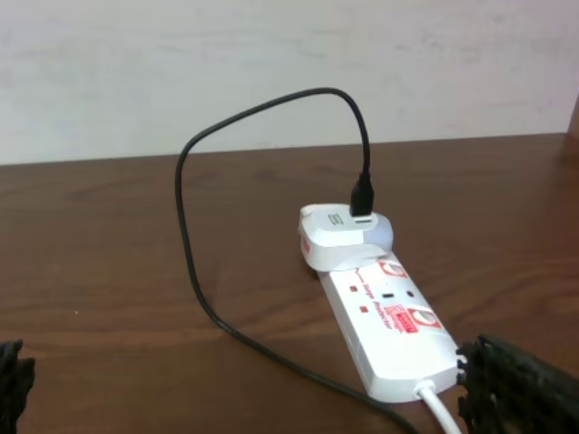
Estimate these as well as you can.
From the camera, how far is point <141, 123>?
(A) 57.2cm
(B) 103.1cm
(A) 57.2cm
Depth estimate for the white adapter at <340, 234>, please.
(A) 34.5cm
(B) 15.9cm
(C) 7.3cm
(A) 34.5cm
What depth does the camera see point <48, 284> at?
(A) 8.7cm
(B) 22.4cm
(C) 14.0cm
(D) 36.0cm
(D) 36.0cm
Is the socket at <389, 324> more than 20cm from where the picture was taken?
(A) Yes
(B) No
(A) Yes
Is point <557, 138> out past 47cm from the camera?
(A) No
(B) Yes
(B) Yes
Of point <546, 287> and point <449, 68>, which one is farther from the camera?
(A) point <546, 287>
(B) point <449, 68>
(B) point <449, 68>
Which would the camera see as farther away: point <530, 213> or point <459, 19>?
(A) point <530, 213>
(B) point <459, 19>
(B) point <459, 19>
